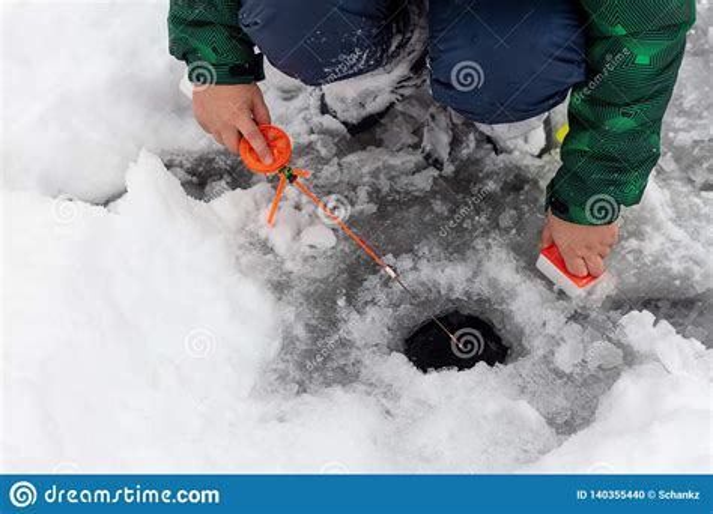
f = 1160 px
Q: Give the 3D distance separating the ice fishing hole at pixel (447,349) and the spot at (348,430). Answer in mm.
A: 191
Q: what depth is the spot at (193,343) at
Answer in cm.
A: 145.0
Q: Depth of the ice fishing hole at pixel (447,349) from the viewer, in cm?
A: 150.2
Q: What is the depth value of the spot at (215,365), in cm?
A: 143.8
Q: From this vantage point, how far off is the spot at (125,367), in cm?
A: 142.4
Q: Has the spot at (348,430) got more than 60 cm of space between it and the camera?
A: Yep.
